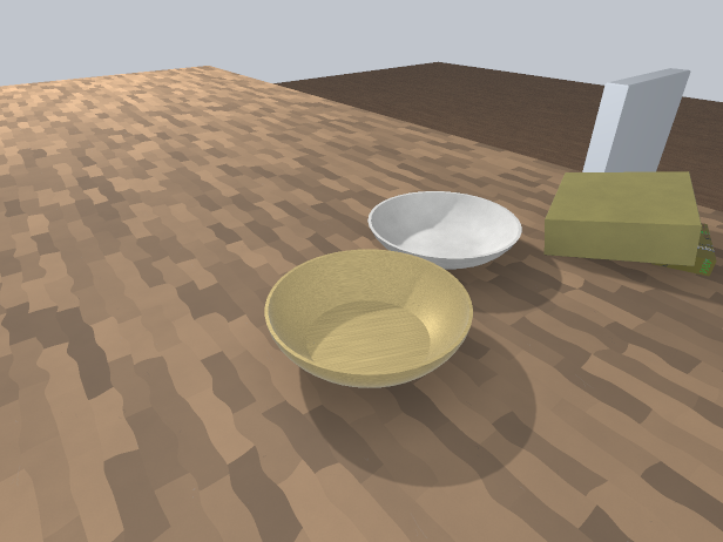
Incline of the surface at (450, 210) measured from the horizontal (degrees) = 43
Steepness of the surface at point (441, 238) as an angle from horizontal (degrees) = 0
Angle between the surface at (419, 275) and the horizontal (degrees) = 62
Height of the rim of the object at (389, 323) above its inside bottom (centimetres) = 4
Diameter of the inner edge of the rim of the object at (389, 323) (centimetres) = 14
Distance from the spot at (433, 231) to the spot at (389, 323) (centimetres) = 17
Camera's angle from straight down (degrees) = 58
